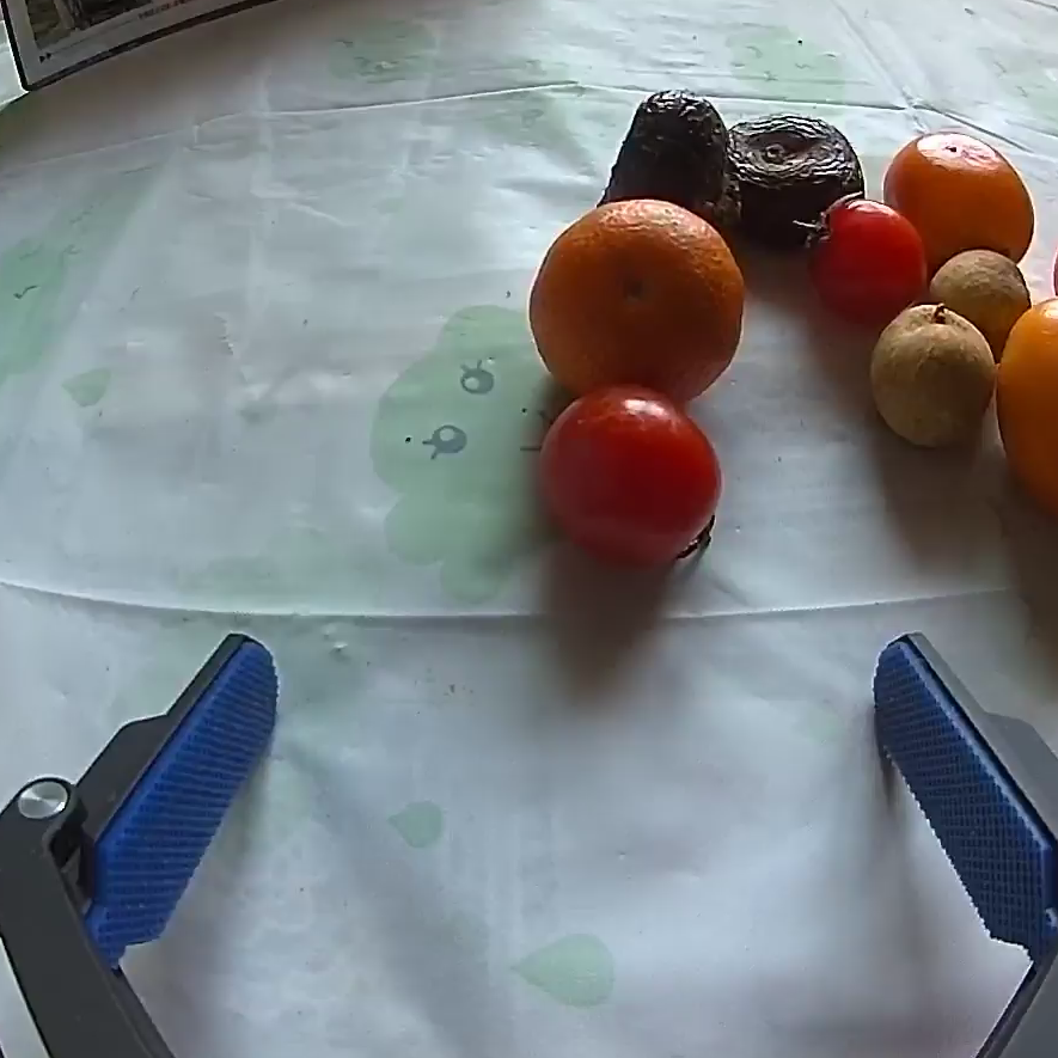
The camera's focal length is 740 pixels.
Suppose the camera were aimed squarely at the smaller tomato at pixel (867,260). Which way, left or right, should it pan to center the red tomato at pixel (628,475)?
left
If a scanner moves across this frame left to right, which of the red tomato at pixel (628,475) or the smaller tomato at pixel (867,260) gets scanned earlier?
the red tomato
